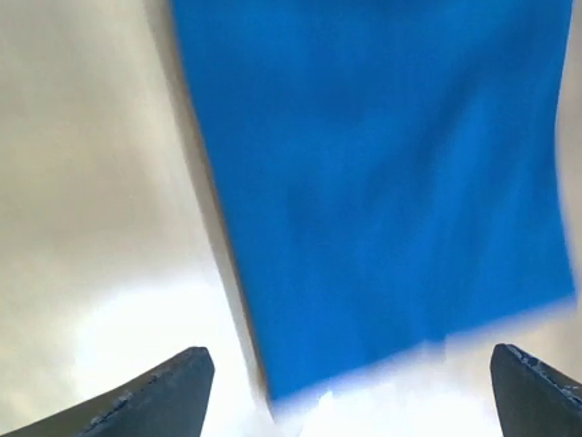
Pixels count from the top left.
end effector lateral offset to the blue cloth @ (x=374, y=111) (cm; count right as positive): +1.4
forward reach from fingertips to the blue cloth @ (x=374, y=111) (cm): 15.2
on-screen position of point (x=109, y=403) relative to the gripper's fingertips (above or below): below
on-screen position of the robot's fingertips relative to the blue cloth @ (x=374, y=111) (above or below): below
